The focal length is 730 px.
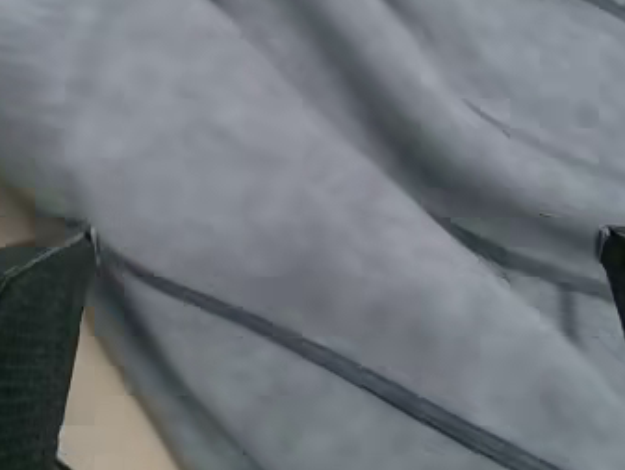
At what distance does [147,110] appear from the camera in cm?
18.6

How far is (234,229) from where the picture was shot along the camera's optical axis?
0.18 m

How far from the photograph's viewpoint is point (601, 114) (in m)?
0.24

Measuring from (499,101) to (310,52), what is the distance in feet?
0.21

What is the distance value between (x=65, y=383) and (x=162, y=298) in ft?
0.31

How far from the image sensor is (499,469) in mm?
182

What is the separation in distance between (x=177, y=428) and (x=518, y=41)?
0.545 ft

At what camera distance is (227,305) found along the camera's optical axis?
0.19 metres

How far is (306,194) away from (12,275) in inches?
4.64

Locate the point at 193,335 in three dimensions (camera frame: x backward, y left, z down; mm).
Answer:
(-188, 30, 25)

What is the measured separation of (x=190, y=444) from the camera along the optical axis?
0.611 feet

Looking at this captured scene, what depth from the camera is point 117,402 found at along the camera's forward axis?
0.629ft

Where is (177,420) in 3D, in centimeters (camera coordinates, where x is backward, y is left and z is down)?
(-18.8, 3.4, 4.7)

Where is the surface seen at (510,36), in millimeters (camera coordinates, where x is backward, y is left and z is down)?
(-247, -68, -68)

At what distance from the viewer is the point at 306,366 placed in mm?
188

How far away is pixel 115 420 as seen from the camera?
7.50 inches

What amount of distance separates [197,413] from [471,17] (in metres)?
0.16

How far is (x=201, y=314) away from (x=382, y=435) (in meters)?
0.05
